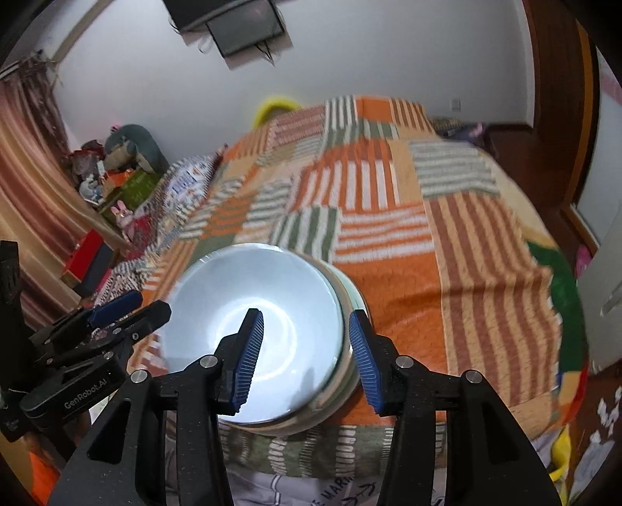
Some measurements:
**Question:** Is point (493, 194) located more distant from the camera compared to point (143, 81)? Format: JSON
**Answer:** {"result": false}

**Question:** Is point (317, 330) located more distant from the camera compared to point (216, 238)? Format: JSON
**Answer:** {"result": false}

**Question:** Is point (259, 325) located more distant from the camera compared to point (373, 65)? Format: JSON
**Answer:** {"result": false}

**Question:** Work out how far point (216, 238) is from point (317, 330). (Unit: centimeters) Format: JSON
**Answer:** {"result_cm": 31.6}

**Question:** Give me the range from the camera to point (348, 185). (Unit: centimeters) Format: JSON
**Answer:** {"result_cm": 35.0}

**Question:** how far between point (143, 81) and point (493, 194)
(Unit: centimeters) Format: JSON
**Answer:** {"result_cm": 190.5}

